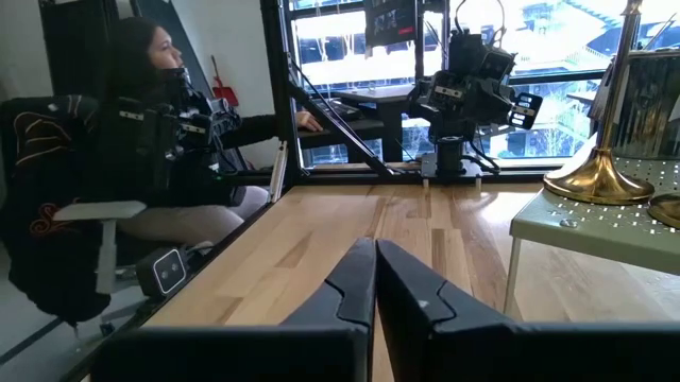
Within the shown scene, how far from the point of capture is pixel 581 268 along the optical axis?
416 millimetres

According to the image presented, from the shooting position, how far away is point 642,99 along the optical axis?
0.978 feet

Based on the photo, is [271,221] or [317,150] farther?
[317,150]

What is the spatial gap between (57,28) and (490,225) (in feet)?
8.91

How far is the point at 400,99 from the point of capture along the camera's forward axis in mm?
1239

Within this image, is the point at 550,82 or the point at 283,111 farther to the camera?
the point at 550,82

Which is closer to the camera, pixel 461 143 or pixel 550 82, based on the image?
pixel 461 143

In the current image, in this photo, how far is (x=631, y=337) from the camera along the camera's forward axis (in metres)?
0.04

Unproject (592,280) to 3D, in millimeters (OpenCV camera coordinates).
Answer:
(283, 103, 392)

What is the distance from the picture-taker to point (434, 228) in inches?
21.71

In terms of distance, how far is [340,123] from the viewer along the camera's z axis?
0.78 meters

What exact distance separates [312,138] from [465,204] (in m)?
0.66

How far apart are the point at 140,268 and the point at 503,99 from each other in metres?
0.56

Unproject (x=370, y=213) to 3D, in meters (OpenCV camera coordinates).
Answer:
(0.043, 0.041, 0.628)

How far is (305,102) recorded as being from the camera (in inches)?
29.71

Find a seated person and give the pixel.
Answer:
(130, 80)

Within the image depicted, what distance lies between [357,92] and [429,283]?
57.45 inches

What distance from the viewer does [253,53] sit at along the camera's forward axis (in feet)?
10.24
